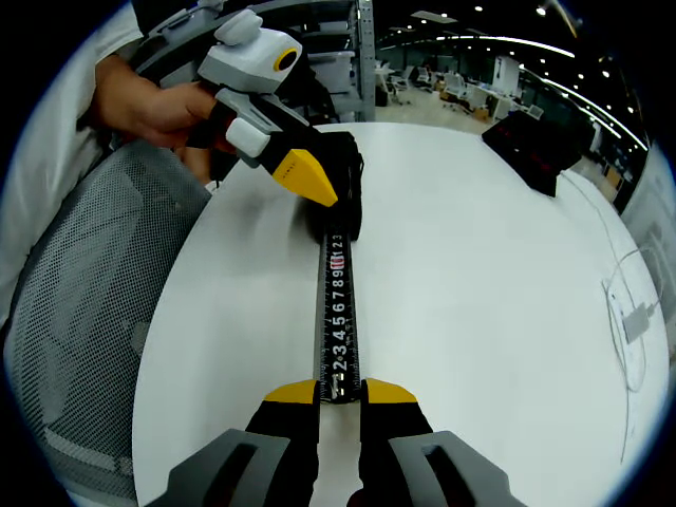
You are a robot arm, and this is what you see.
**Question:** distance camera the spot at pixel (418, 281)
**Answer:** About 7.0 inches.

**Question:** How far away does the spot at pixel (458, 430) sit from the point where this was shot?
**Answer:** I'd say 4.2 inches.

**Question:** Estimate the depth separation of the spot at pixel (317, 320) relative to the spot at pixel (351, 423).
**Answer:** 1.8 inches more distance.

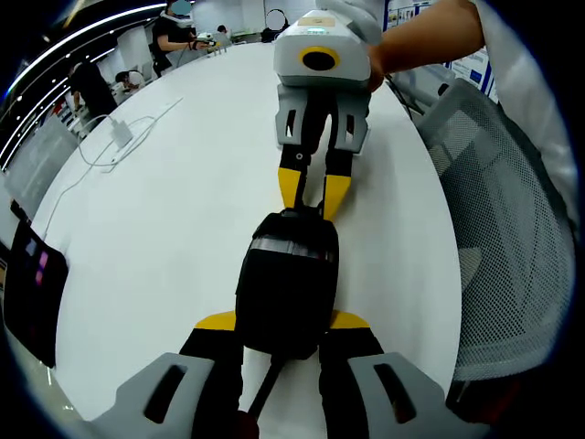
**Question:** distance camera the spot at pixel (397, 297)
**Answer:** About 5.9 inches.

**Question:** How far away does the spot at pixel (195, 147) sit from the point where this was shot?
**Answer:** I'd say 10.6 inches.

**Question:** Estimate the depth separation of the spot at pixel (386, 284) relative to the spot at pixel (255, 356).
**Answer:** 1.1 inches more distance.

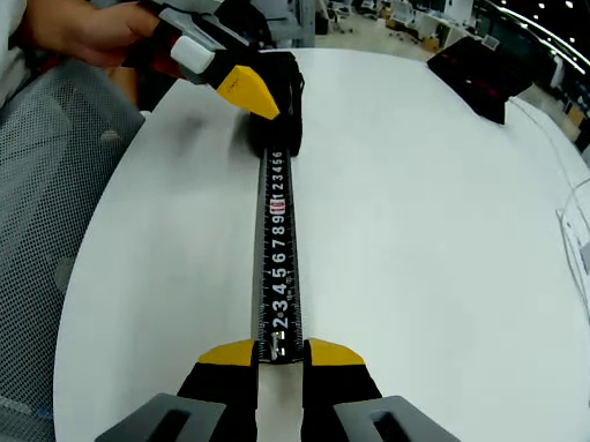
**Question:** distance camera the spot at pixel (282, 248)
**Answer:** About 5.6 inches.

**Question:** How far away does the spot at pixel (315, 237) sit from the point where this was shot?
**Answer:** I'd say 6.9 inches.

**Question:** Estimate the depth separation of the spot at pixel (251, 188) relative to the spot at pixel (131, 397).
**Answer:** 3.8 inches more distance.

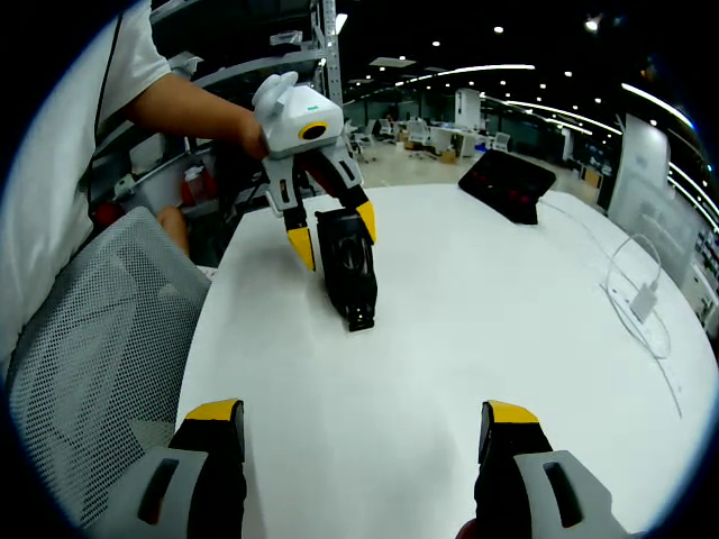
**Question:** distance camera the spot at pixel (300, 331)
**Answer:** About 8.6 inches.

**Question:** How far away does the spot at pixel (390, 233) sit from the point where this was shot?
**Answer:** I'd say 13.9 inches.

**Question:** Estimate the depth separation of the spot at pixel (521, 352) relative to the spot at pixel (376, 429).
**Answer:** 1.3 inches more distance.

